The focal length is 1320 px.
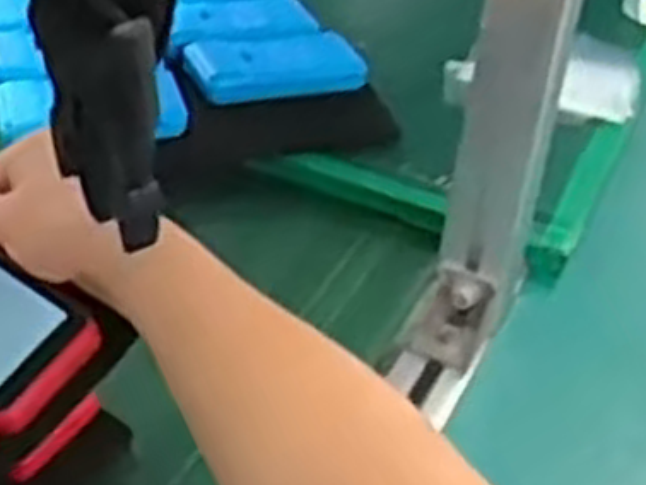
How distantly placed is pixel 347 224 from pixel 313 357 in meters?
0.37

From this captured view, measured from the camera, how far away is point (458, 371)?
73.1 cm

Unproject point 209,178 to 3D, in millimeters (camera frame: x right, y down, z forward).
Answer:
(-72, -41, 834)

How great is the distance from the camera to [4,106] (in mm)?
835

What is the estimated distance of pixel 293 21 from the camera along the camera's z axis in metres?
0.96

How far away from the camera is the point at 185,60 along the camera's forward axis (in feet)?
2.97

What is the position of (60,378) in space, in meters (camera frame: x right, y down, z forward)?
(-0.111, 0.057, 0.557)

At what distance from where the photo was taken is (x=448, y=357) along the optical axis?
73.7 centimetres

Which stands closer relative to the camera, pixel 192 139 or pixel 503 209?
pixel 503 209

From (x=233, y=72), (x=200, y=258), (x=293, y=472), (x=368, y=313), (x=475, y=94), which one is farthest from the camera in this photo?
(x=233, y=72)

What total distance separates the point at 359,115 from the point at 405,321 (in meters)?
0.18

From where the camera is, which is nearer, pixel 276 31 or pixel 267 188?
pixel 267 188

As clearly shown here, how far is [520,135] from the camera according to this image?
0.69m

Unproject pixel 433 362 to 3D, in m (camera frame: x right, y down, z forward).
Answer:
(0.060, 0.066, 0.737)

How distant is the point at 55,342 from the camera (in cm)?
56.0

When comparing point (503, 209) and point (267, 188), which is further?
point (267, 188)

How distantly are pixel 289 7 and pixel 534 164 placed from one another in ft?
1.13

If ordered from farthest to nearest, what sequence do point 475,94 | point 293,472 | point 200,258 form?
point 475,94, point 200,258, point 293,472

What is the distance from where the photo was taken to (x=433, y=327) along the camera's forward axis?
2.452 ft

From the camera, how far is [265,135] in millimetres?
869

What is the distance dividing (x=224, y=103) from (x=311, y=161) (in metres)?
0.07

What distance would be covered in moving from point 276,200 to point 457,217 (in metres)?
0.13

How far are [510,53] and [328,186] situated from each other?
20.3cm
